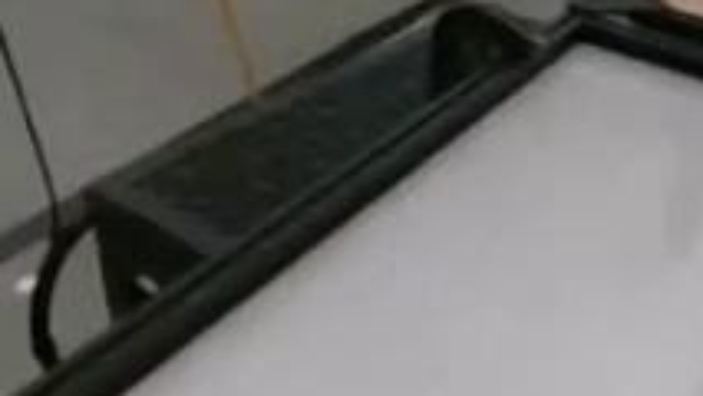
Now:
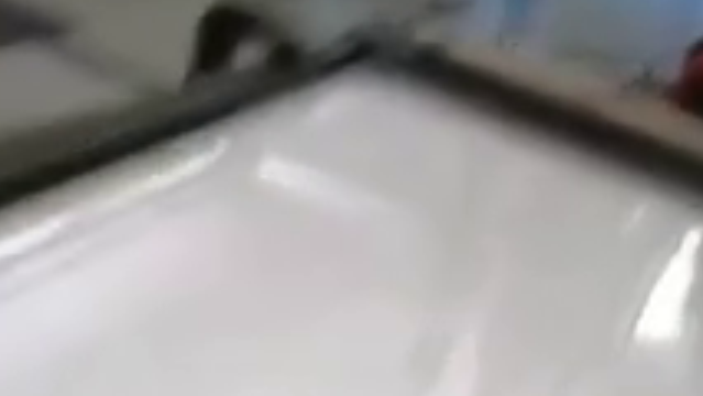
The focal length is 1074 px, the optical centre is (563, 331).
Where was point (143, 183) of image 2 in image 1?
[403, 217]
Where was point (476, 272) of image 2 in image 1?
[694, 272]
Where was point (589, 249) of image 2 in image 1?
out of view
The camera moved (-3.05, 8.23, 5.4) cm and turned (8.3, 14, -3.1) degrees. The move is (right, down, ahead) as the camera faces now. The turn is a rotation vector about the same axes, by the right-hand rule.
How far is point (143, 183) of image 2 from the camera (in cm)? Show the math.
Same point in image 1: (403, 217)
Lens distortion: small
With the camera's turn undone = (403, 217) rotated by (-8.3, -14, 3.1) degrees = (123, 355)
Parallax in y = 355 - 183 = 172 px
Pixels from centre = 355 - 331 = 24 px
Depth = (focal length * move down - pixels from centre * move ahead) / parallax = (1074 * 8.23 - 24 * 5.4) / 172 = (8839.02 - 129.6) / 172 = 8709.42 / 172 = 50.6 cm
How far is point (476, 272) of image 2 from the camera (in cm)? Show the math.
Same point in image 1: (694, 272)
Lens distortion: small
With the camera's turn undone = (694, 272) rotated by (-8.3, -14, 3.1) degrees = (429, 429)
Parallax in y = 429 - 272 = 157 px
Pixels from centre = 429 - 331 = 98 px
Depth = (focal length * move down - pixels from centre * move ahead) / parallax = (1074 * 8.23 - 98 * 5.4) / 157 = (8839.02 - 529.2) / 157 = 8309.82 / 157 = 52.9 cm
